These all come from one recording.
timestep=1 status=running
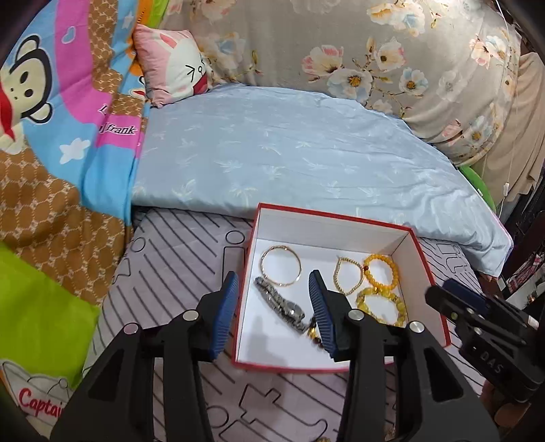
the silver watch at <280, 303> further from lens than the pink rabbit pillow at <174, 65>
no
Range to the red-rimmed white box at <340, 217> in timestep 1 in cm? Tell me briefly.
Roughly 26.2 centimetres.
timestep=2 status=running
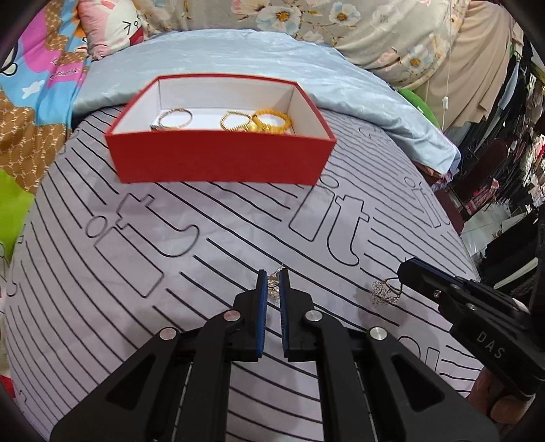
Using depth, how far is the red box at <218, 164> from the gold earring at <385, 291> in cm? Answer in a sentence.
My estimate is 21.0 centimetres.
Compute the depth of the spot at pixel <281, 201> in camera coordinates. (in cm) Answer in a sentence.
Its depth is about 21.7 centimetres.
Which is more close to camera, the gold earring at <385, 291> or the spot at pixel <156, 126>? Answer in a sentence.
The gold earring at <385, 291> is the nearer one.
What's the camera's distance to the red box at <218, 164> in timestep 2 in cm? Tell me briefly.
Somewhere near 19.2 centimetres.
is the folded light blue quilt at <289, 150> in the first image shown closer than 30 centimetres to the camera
no
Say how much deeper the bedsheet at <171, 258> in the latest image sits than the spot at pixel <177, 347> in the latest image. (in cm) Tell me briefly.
Just about 9.8 centimetres.
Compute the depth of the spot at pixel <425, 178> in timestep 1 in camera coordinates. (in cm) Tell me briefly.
Looks like 49.8 centimetres.
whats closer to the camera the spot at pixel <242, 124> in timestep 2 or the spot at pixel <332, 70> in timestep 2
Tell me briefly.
The spot at pixel <242, 124> in timestep 2.
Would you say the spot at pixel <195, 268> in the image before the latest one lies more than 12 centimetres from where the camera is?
yes
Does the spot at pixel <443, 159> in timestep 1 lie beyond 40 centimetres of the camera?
yes
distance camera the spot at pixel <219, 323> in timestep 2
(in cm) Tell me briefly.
Roughly 7.3 centimetres from the viewpoint.
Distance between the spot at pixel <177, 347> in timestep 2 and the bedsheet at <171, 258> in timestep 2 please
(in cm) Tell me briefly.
Best guess: 11.1 centimetres.
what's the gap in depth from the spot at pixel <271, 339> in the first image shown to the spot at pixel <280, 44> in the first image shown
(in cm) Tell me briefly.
Approximately 47.2 centimetres.
